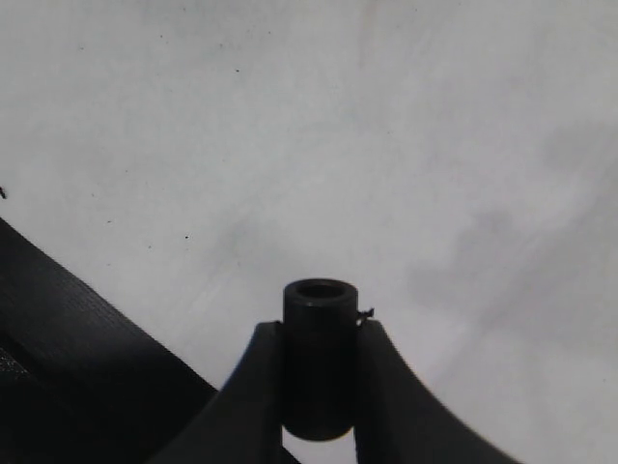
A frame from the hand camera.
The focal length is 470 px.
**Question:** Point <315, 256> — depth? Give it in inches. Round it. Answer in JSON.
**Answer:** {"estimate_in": 12}

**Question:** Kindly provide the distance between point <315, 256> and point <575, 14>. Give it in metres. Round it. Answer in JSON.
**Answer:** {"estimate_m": 0.21}

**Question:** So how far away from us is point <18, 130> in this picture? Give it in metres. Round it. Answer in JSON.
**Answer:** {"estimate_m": 0.31}

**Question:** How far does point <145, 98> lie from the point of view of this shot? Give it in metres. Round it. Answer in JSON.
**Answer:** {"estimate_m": 0.30}

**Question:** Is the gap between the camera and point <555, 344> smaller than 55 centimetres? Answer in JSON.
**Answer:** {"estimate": true}

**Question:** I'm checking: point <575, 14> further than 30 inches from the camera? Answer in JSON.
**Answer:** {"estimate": false}

